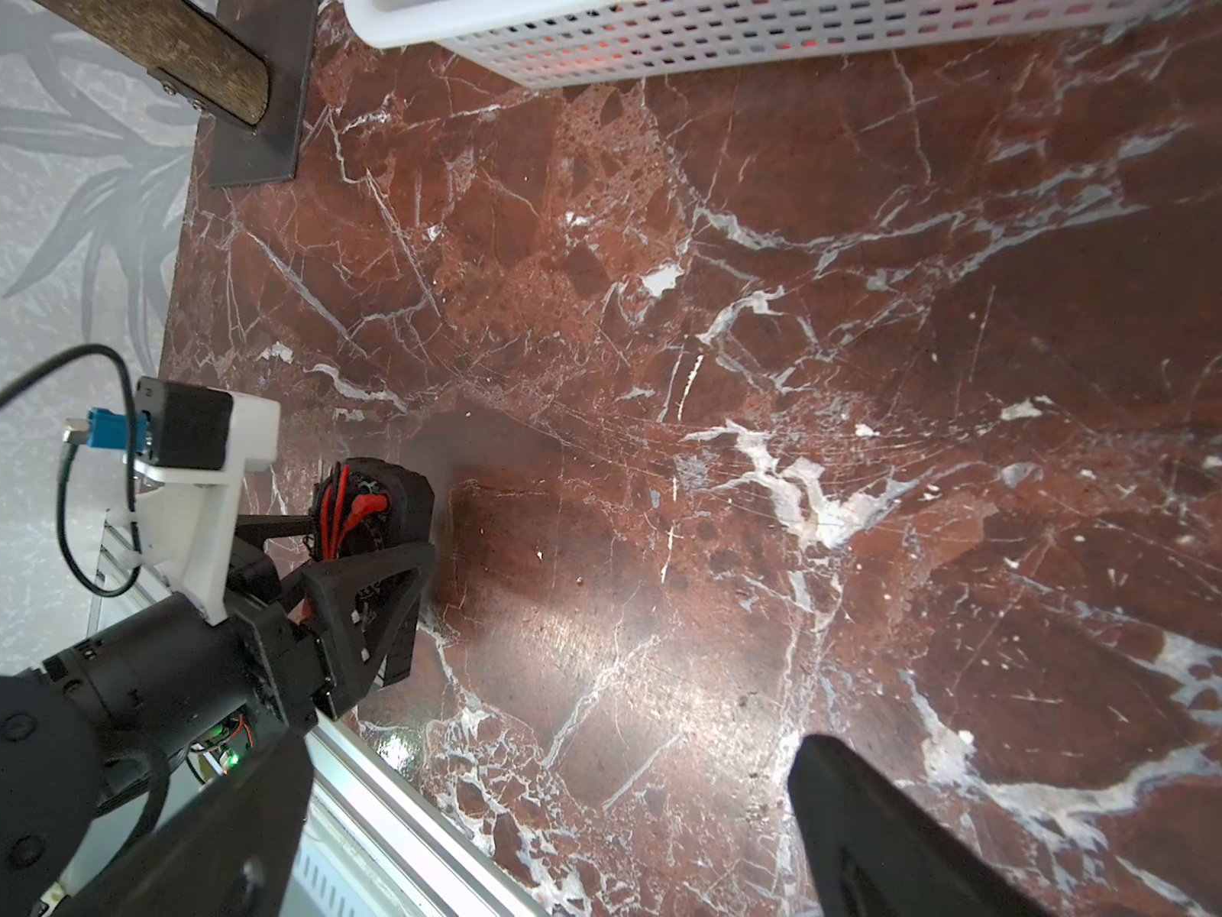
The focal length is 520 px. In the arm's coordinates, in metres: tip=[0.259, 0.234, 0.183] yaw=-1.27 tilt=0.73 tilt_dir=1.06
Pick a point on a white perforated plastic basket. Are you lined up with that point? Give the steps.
White perforated plastic basket: at (544, 43)
Going straight down, the gripper lands at: (744, 593)
Error right in the image ≈ -0.073 m
Error up in the image ≈ 0.238 m
Image right, in the arm's axes = (cos(yaw), sin(yaw)) = (cos(-1.27), sin(-1.27)) = (0.296, -0.955)
Image up, in the arm's axes = (-sin(yaw), cos(yaw)) = (0.955, 0.296)
Move = error right * image right + error up * image up = -0.073 * (0.296, -0.955) + 0.238 * (0.955, 0.296) = (0.206, 0.140) m
Target = tip + move = (0.259, 0.234) + (0.206, 0.140) = (0.465, 0.374) m
Length of the move = sqrt(0.206^2 + 0.140^2) = 0.249 m
Lined up (within 0.02 m)? 0.249 >= 0.02, so no
